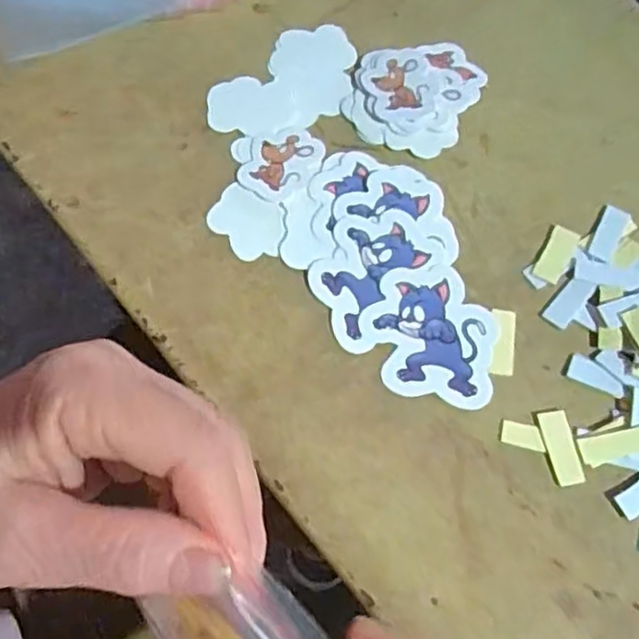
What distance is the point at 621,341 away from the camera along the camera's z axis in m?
0.281

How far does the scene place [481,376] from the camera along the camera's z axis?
0.280 meters

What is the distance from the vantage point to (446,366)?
0.282 meters

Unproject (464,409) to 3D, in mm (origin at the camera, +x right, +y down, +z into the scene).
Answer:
(58, 36, 276)

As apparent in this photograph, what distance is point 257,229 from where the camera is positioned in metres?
0.304

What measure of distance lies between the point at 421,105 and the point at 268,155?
0.076 metres

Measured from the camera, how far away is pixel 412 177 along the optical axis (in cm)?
31.3

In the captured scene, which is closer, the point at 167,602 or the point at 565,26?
the point at 167,602

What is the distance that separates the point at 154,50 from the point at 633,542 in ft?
1.011

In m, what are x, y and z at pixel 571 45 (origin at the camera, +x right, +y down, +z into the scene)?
(0.130, -0.142, 0.354)

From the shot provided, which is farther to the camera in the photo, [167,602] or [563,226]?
[563,226]

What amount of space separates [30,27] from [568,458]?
32.7cm

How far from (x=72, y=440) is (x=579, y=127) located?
271 millimetres

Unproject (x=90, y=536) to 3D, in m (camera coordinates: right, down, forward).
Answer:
(-0.060, 0.057, 0.183)

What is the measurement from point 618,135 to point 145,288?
0.233 meters

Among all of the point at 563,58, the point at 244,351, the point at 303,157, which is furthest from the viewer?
the point at 563,58

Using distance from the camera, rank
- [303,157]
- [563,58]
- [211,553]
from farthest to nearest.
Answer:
[563,58] → [303,157] → [211,553]

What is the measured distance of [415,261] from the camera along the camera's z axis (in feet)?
0.975

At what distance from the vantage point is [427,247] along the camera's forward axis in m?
0.300

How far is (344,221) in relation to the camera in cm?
30.4

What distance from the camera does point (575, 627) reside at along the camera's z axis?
246 mm

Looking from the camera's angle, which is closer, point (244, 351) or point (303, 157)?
point (244, 351)

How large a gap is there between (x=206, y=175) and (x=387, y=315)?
10.7cm
